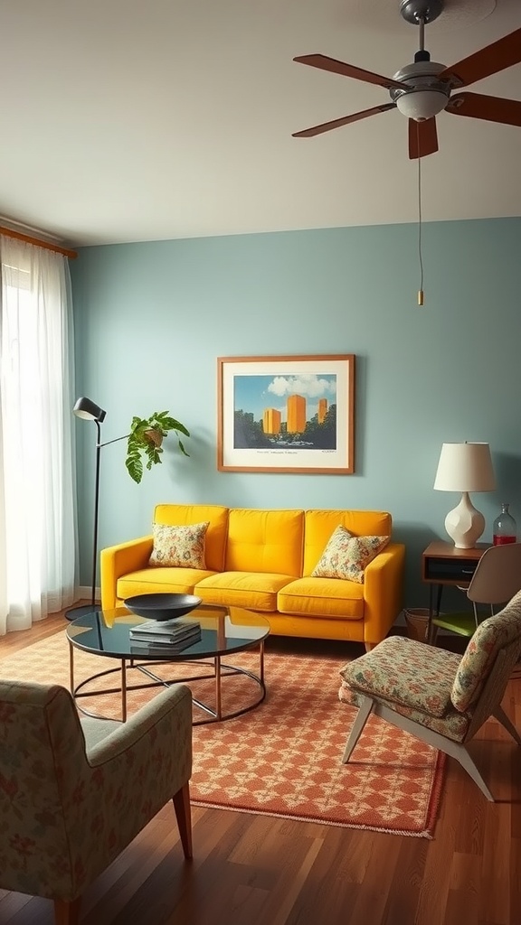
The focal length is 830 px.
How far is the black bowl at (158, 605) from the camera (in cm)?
413.3
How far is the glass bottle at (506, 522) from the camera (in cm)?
527.0
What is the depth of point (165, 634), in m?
3.85
